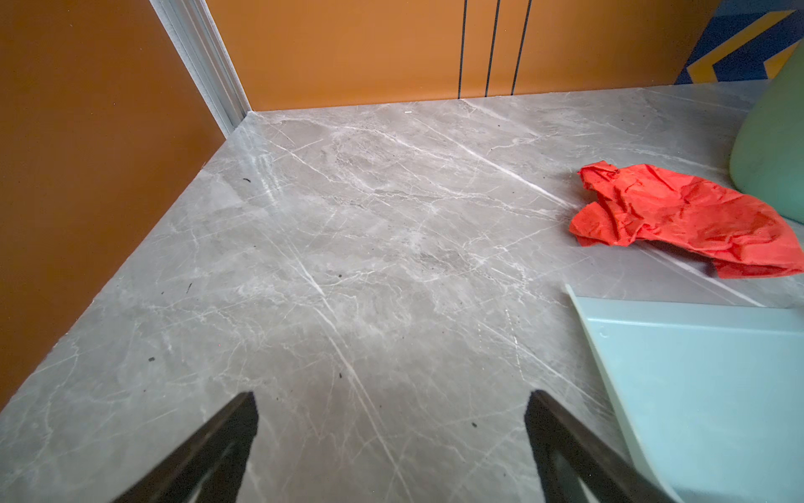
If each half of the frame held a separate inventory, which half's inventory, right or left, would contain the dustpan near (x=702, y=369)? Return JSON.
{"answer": "right"}
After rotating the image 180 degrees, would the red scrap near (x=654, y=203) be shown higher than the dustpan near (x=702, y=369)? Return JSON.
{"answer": "no"}
